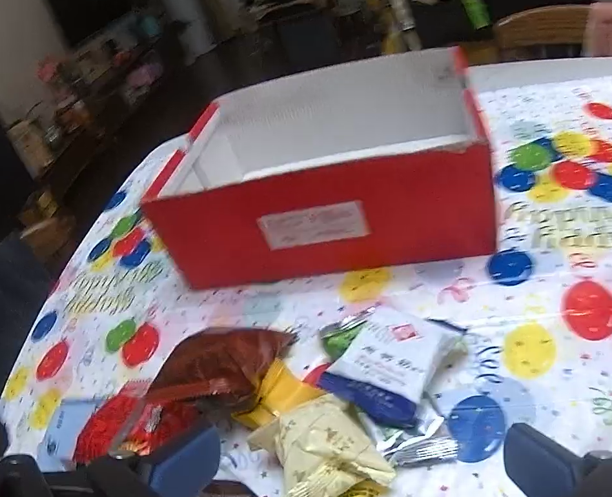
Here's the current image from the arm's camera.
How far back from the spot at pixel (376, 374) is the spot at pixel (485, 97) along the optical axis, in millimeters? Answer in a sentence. Depth difference is 304 millimetres.
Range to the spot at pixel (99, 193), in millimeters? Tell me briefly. Around 2713 millimetres.
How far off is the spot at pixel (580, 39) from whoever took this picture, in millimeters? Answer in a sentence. Its depth is about 776 millimetres.
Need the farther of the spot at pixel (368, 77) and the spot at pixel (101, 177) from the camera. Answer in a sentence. The spot at pixel (101, 177) lies farther out.
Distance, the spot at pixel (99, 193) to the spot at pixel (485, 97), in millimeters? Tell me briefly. Close to 2599 millimetres.
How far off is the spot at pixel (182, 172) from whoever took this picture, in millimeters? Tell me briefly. Estimated at 456 millimetres.
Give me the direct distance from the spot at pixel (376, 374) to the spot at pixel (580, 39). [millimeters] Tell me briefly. Looks like 860 millimetres.
